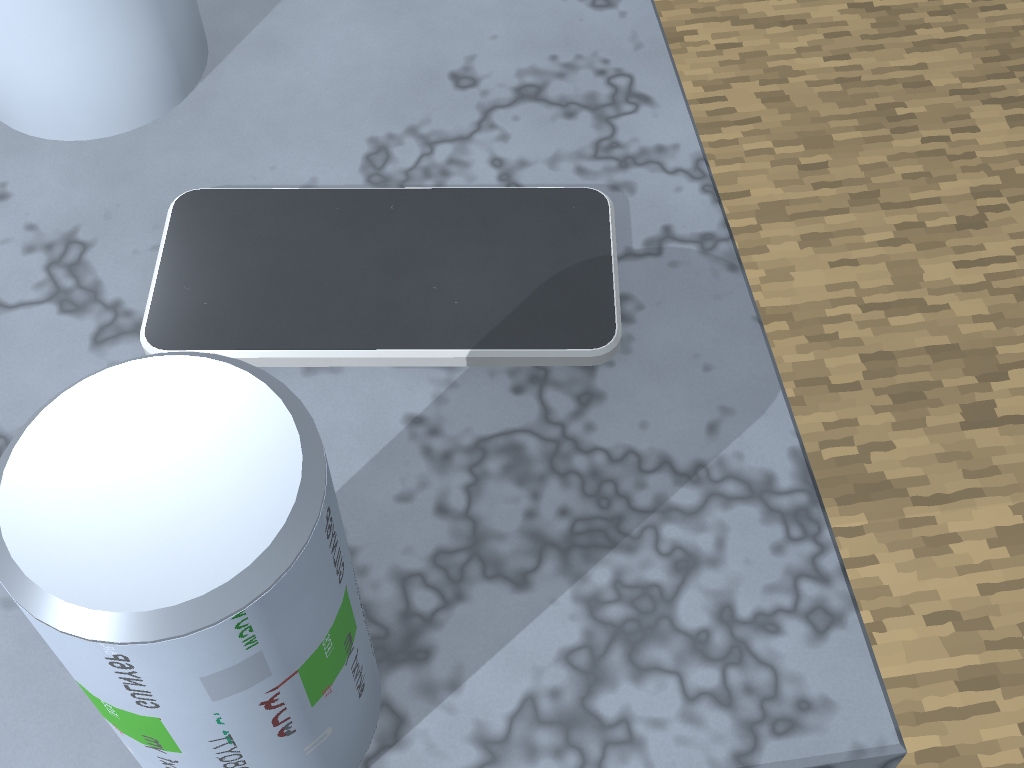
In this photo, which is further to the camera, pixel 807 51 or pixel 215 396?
pixel 807 51

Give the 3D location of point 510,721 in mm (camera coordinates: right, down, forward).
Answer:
(0, 92, 332)

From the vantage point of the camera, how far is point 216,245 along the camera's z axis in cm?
42.4

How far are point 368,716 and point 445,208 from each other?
7.48 inches

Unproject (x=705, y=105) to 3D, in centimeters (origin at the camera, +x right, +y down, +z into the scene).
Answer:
(27.8, -40.0, 175.2)

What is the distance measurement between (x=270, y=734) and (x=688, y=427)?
17.3cm

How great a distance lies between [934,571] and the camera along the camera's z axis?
131.6cm

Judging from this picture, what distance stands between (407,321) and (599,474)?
0.083 meters

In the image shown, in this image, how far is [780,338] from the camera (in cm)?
150.4

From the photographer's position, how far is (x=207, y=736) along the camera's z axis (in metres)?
0.259

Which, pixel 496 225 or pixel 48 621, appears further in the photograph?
pixel 496 225

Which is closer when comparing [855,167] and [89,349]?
[89,349]

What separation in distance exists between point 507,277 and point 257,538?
0.666ft

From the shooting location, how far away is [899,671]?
4.102ft

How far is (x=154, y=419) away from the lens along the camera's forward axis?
0.798ft

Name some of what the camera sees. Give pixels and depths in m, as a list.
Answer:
- can [192, 565]: 0.224 m

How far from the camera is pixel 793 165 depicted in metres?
1.679

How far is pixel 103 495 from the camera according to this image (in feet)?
0.765
